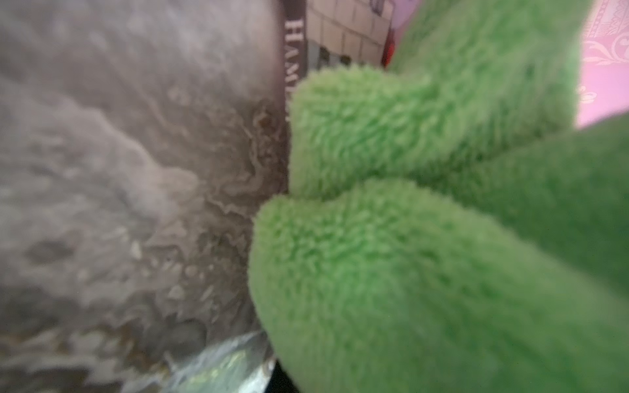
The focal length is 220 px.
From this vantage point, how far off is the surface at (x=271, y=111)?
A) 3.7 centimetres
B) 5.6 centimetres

B

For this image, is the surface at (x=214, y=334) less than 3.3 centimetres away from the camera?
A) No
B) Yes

A

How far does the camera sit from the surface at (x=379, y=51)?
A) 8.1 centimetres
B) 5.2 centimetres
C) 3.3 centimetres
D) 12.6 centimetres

A

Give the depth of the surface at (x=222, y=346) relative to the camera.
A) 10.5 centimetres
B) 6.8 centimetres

B

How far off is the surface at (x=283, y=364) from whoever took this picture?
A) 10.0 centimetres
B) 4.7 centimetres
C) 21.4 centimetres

B

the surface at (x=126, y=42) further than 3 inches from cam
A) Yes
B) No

B

